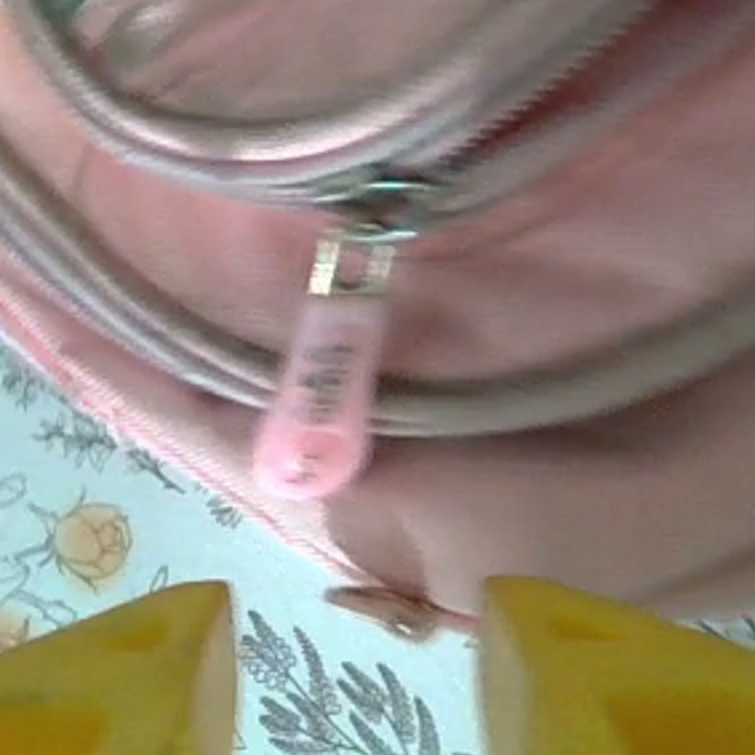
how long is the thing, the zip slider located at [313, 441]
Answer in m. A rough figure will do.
0.03
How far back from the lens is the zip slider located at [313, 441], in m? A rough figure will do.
0.12
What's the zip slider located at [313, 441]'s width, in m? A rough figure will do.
0.01
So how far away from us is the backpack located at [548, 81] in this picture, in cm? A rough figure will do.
10
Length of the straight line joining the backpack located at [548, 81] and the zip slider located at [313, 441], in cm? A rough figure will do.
5
